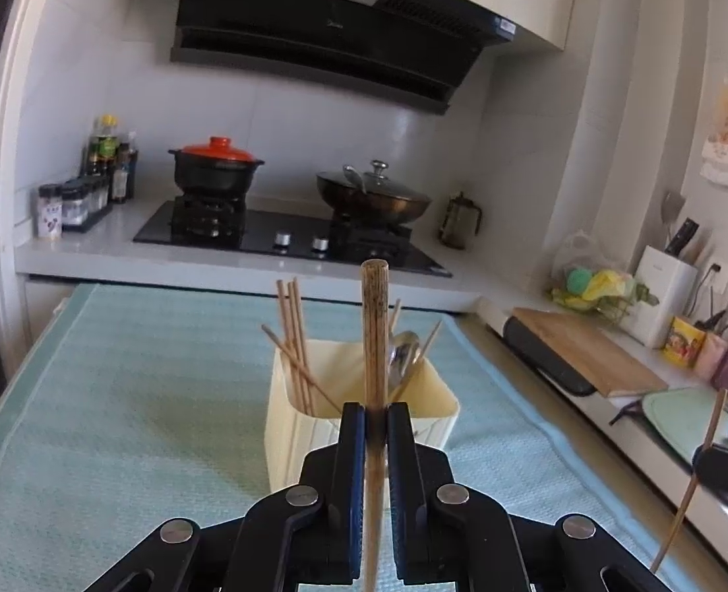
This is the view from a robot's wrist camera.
Prompt: Which has more distance from the camera: the spot at x=124, y=437 or the spot at x=620, y=206?
Response: the spot at x=620, y=206

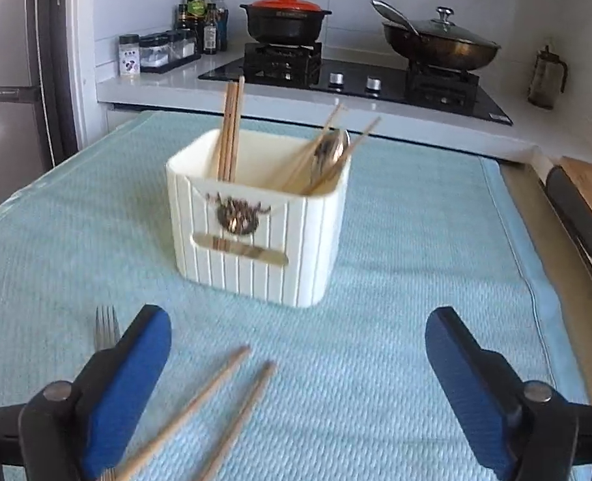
Prompt: Which has more distance from the camera: the spot at x=127, y=460 or the spot at x=391, y=320?
Response: the spot at x=391, y=320

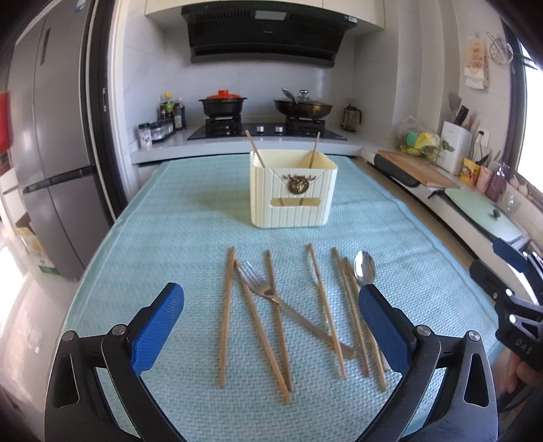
Prompt: Which has more distance from the camera: the spot at x=382, y=227 or the spot at x=384, y=194?
Response: the spot at x=384, y=194

